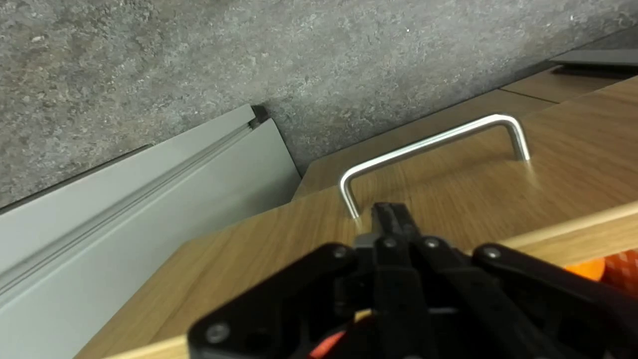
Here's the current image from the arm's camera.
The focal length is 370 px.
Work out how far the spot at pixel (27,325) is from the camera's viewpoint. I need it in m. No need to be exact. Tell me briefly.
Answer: About 0.26 m.
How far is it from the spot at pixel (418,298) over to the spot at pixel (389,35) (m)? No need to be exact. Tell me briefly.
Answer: Roughly 0.89 m in a straight line.
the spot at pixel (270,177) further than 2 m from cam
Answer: no
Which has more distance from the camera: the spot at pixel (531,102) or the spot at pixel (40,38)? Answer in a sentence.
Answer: The spot at pixel (40,38) is deeper.
